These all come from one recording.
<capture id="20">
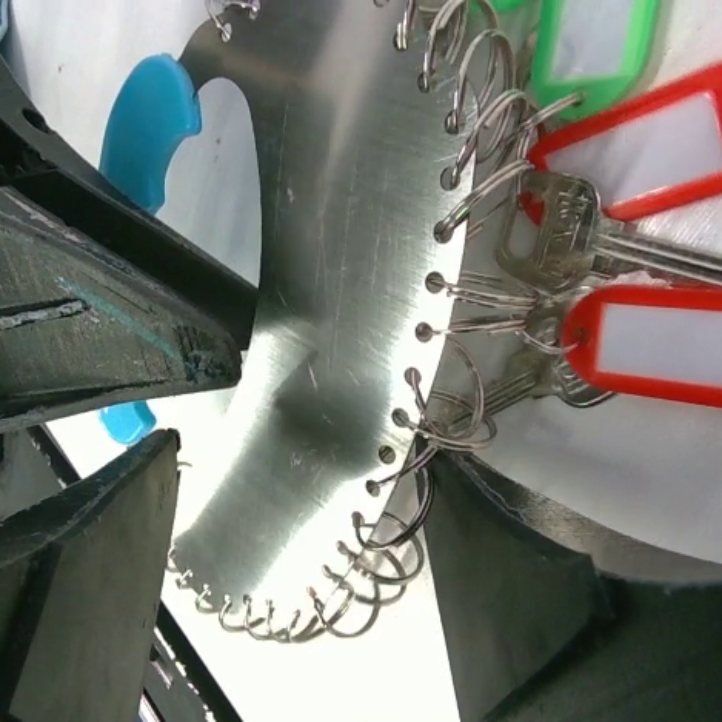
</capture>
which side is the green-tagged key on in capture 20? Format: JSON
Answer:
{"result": "right"}
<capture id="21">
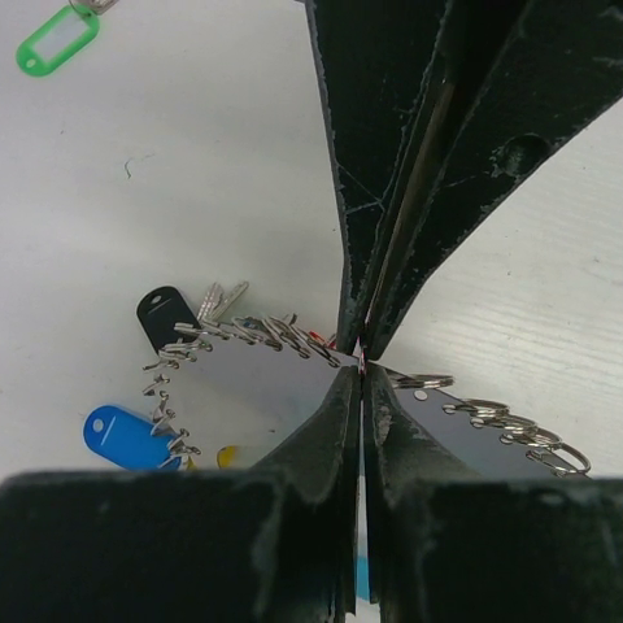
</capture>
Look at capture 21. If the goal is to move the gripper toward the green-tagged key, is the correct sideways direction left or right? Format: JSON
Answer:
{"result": "left"}
